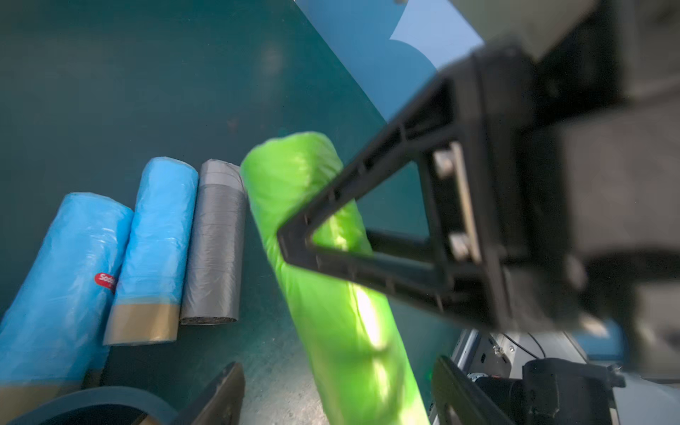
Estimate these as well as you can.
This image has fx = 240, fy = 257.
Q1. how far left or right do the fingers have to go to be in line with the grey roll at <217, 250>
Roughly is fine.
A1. Measured left/right from the fingertips, the grey roll at <217, 250> sits 0.10 m left.

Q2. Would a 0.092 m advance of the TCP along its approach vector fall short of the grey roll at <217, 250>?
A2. yes

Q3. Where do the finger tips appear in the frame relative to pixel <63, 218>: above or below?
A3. In the frame, the finger tips are below pixel <63, 218>.

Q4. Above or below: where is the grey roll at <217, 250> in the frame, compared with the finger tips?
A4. In the frame, the grey roll at <217, 250> is above the finger tips.

